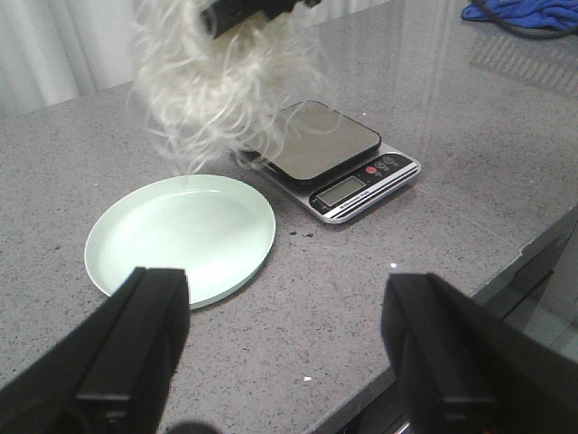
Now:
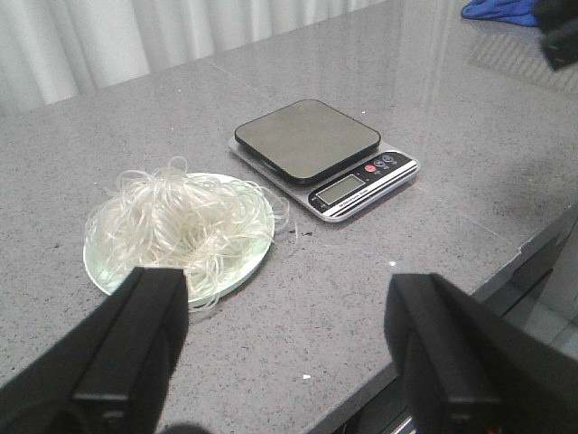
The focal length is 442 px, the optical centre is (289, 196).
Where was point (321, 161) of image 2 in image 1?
[322, 163]
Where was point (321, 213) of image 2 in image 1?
[322, 215]
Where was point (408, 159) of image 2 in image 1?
[409, 161]
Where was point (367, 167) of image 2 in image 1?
[367, 169]
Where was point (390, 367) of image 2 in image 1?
[391, 369]
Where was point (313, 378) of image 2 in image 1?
[315, 380]
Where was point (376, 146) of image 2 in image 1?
[376, 147]
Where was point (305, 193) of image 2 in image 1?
[306, 195]
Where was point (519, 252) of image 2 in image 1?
[520, 254]
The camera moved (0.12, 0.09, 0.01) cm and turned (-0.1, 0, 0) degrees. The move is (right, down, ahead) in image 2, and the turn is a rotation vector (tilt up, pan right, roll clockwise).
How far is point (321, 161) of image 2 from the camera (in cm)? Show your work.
In image 1: (322, 163)
Lens distortion: small
Corrected for the turn = (322, 163) rotated by (0.1, 0, 0) degrees = (322, 162)
Disparity in x = 322 - 321 = 1 px, too small to triangulate
Depth: about 49.1 cm
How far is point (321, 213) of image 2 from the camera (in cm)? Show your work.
In image 1: (322, 215)
Lens distortion: small
Corrected for the turn = (322, 215) rotated by (0.1, 0, 0) degrees = (322, 214)
Disparity in x = 322 - 321 = 1 px, too small to triangulate
Depth: about 44.5 cm
